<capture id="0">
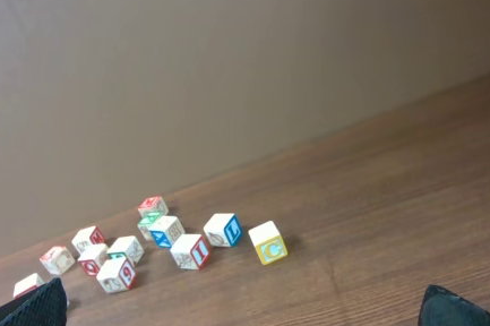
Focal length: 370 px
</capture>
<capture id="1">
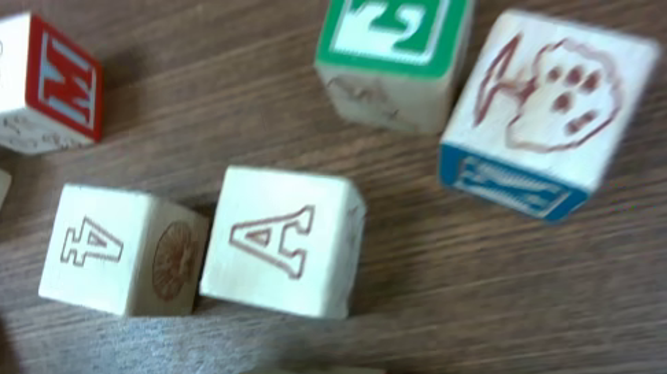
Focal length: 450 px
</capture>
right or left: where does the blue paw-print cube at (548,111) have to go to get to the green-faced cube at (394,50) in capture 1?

left

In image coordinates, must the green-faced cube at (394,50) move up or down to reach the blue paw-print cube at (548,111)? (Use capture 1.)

down

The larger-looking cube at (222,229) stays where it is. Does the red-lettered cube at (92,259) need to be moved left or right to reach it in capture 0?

right

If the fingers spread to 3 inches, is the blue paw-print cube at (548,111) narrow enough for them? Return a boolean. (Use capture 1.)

true

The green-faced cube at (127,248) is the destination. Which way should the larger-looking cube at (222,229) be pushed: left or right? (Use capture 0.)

left

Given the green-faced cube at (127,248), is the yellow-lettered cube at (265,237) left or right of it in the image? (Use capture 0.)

right

